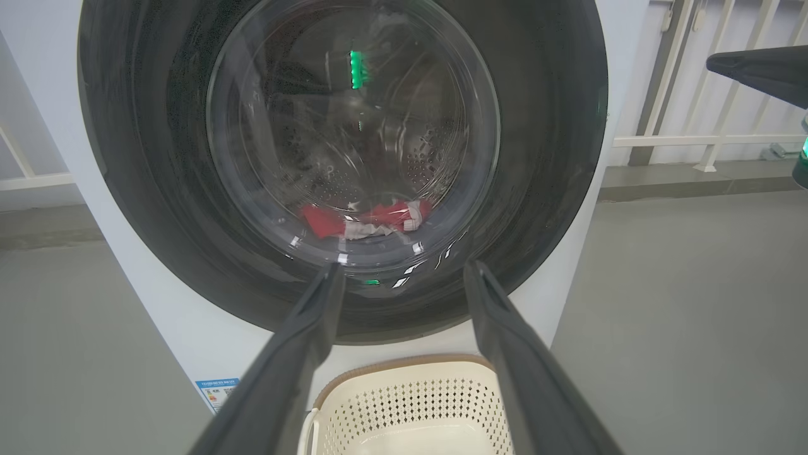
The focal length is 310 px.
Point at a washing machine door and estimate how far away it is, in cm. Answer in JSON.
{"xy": [543, 190], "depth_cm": 33.4}
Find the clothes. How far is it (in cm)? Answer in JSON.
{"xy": [367, 218], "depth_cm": 45.5}
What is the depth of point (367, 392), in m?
0.496
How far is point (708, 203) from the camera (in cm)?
129.6
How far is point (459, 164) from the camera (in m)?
0.389
